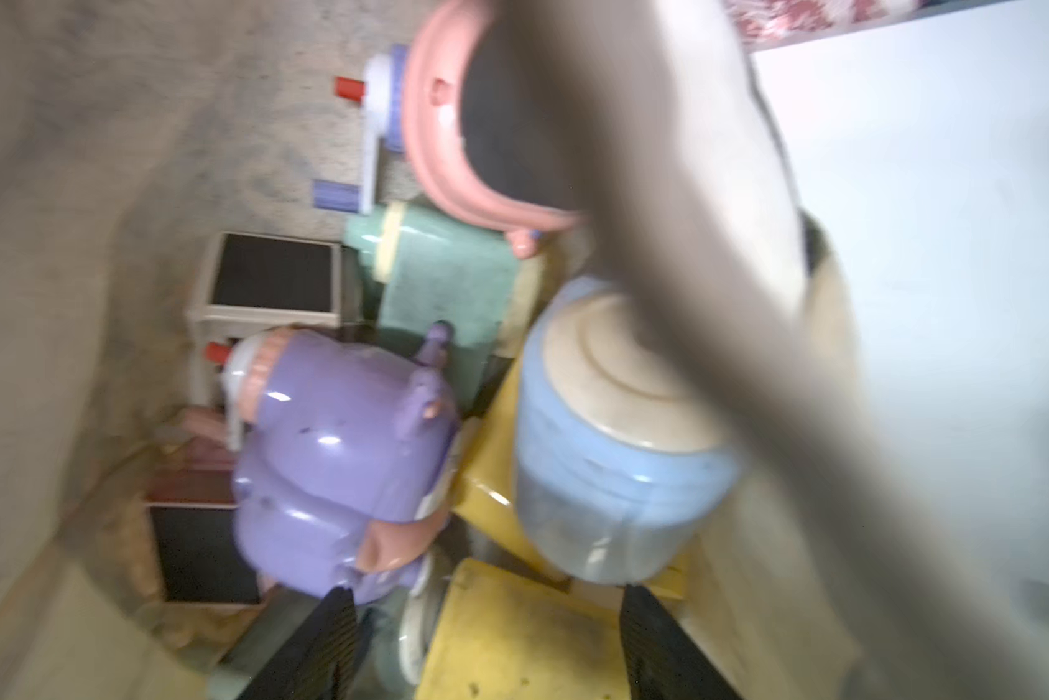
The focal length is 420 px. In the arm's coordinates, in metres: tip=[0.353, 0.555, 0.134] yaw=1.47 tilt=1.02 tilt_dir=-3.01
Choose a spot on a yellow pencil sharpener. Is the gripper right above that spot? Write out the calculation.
Yellow pencil sharpener: at (517, 666)
Going straight down, the gripper lands at: (559, 615)
Gap right in the picture ~ -0.016 m
Gap up in the picture ~ -0.016 m
Picture right, in the arm's axes = (cos(yaw), sin(yaw)) = (cos(1.47), sin(1.47)) = (0.101, 0.995)
Picture up, in the arm's axes = (-sin(yaw), cos(yaw)) = (-0.995, 0.101)
Move = gap right * picture right + gap up * picture up = -0.016 * (0.101, 0.995) + (-0.016) * (-0.995, 0.101) = (0.014, -0.018) m
Target = tip + move = (0.353, 0.555) + (0.014, -0.018) = (0.367, 0.537) m
Length of the move = sqrt(0.014**2 + (-0.018)**2) = 0.023 m
Lined up (within 0.02 m)? 0.023 >= 0.02, so no
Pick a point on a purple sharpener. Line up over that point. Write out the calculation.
Purple sharpener: at (342, 452)
Going straight down, the gripper lands at: (559, 615)
Gap right in the picture ~ -0.049 m
Gap up in the picture ~ 0.039 m
Picture right, in the arm's axes = (cos(yaw), sin(yaw)) = (cos(1.47), sin(1.47)) = (0.101, 0.995)
Picture up, in the arm's axes = (-sin(yaw), cos(yaw)) = (-0.995, 0.101)
Move = gap right * picture right + gap up * picture up = -0.049 * (0.101, 0.995) + 0.039 * (-0.995, 0.101) = (-0.044, -0.045) m
Target = tip + move = (0.353, 0.555) + (-0.044, -0.045) = (0.309, 0.510) m
Length of the move = sqrt((-0.044)**2 + (-0.045)**2) = 0.063 m
Lined up to begin with (within 0.02 m)? 0.063 >= 0.02, so no
